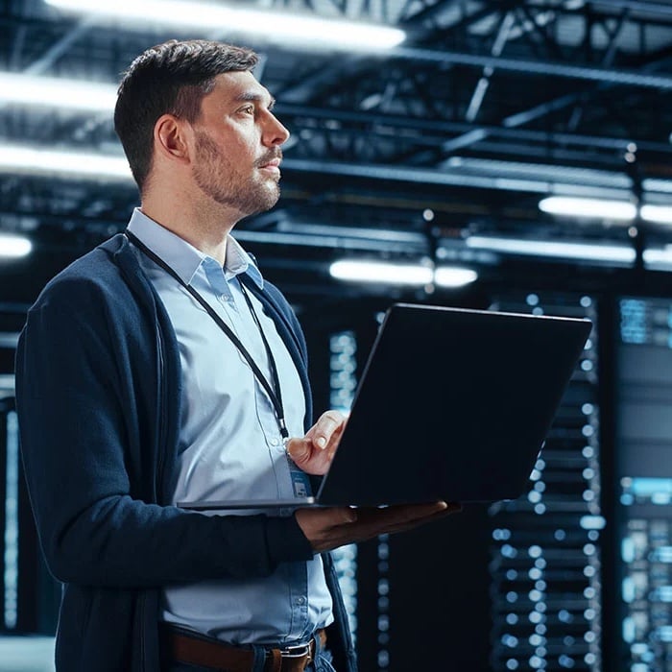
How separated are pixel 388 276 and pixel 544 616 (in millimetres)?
10072

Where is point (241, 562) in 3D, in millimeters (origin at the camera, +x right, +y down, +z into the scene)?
(-114, 271, 2420)

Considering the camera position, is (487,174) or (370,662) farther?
(487,174)

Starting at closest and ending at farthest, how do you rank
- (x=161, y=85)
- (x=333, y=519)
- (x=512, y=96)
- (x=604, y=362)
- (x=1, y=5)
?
(x=333, y=519) → (x=161, y=85) → (x=604, y=362) → (x=1, y=5) → (x=512, y=96)

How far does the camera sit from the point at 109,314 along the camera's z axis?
2537 mm

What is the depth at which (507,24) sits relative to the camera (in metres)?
15.8

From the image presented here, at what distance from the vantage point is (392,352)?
2.30 metres

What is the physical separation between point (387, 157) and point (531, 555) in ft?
51.8

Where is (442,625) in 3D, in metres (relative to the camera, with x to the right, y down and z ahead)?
(0.52, 1.42, 9.88)

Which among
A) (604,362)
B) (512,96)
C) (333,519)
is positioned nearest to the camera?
(333,519)

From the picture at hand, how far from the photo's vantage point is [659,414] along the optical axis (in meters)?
9.85

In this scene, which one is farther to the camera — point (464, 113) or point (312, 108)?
point (464, 113)

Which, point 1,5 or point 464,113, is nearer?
point 1,5

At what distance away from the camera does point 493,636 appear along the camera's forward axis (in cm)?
976

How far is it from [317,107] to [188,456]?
15369mm

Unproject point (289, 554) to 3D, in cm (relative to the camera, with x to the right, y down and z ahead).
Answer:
(-6, 26, 243)

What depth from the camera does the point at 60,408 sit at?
8.09 feet

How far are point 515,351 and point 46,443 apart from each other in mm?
596

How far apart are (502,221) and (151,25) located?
23.2 ft

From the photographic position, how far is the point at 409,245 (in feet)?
81.7

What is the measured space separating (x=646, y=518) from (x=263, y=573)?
25.0ft

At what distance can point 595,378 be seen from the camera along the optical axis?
1002cm

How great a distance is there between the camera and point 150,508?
95.6 inches
